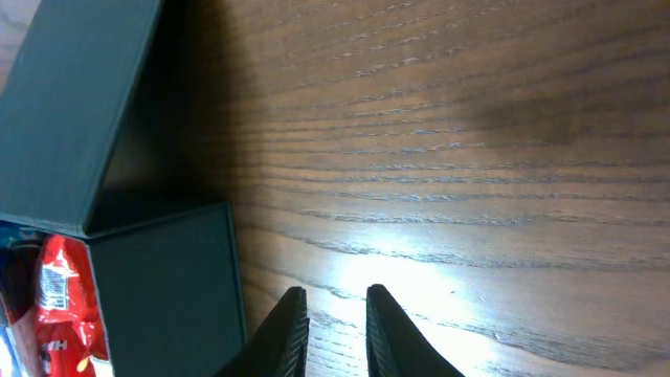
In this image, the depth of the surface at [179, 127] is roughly 22.0 centimeters.
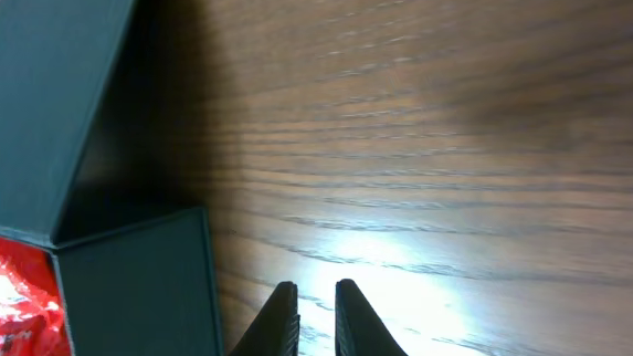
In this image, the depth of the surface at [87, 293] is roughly 15.0 centimeters.
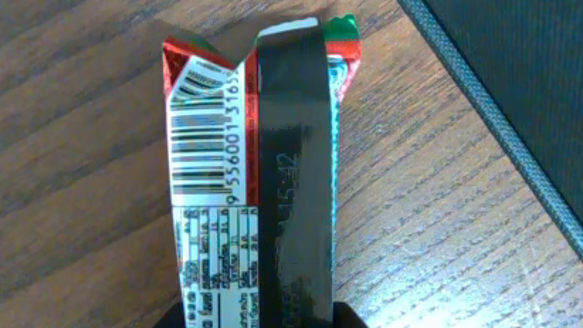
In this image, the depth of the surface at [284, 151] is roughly 7.8 centimeters.
